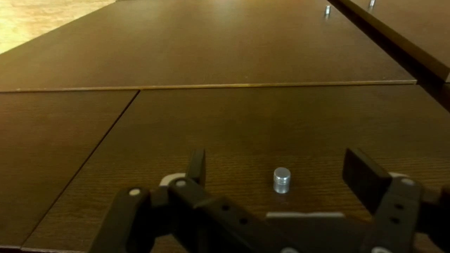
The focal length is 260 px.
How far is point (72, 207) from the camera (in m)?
0.20
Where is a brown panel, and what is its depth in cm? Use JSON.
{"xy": [211, 46], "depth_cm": 46.6}
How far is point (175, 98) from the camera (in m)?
0.32
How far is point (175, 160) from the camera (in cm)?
22.9
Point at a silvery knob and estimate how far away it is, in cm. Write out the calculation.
Position in the image: (282, 179)
Opposite edges: (282, 167), (282, 194)
Size in pixels = 194 - 167 = 27 px
Physical size: about 2.0 cm
Depth = focal length * physical size / size in pixels = 260 * 2.0 / 27 = 19.3 cm
